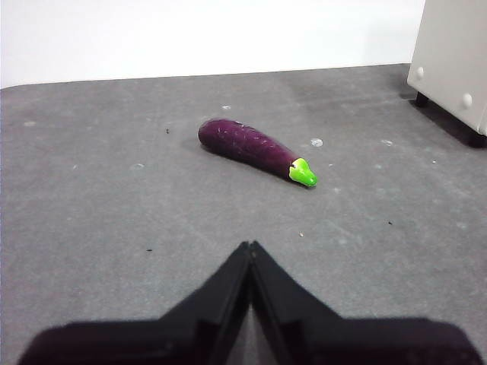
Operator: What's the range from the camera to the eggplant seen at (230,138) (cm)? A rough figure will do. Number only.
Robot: 40
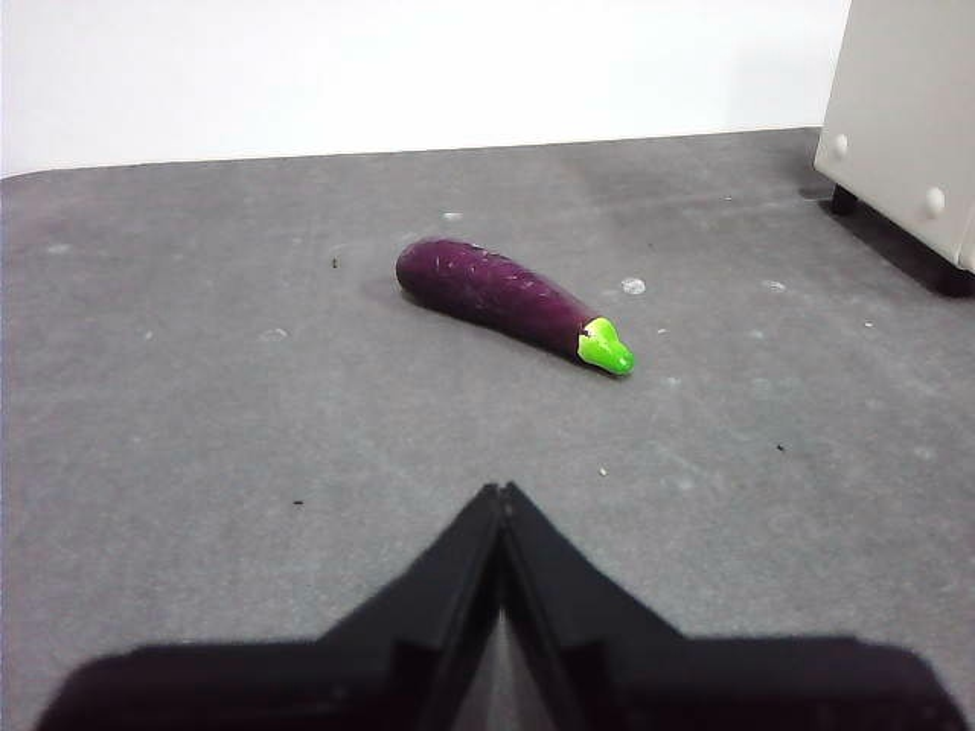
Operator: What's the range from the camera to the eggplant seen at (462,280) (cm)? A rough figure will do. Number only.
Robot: 40
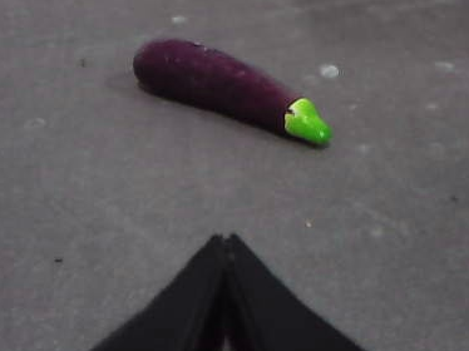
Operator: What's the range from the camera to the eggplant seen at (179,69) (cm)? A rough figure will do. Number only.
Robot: 40
